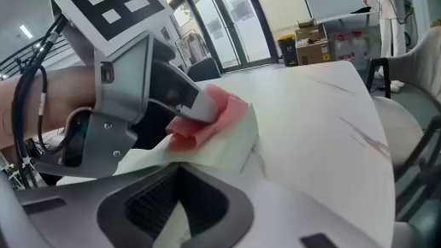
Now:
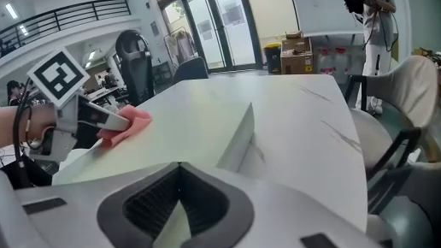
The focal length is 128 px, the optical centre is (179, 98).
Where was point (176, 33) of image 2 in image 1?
[187, 36]
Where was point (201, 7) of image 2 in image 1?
[208, 7]
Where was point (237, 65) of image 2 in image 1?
[252, 61]
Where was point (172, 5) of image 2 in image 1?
[179, 9]
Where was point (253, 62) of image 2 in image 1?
[268, 56]
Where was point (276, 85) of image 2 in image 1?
[288, 79]
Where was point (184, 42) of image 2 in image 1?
[195, 44]
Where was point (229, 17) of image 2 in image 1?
[238, 13]
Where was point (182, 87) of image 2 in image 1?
hidden
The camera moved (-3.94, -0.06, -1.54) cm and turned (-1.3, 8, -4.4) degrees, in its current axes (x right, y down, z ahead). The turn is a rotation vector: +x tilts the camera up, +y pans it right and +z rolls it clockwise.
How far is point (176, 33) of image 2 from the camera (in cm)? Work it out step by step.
Same point in image 1: (187, 36)
Lens distortion: small
Corrected for the turn = (187, 36) rotated by (1.3, -8, 4.4) degrees = (174, 33)
Parallax in x = 174 - 176 = -2 px, too small to triangulate
Estimated depth ~ 310.1 cm
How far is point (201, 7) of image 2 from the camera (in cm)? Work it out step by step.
Same point in image 1: (208, 7)
Lens distortion: too large to triangulate
Estimated depth ~ 274.0 cm
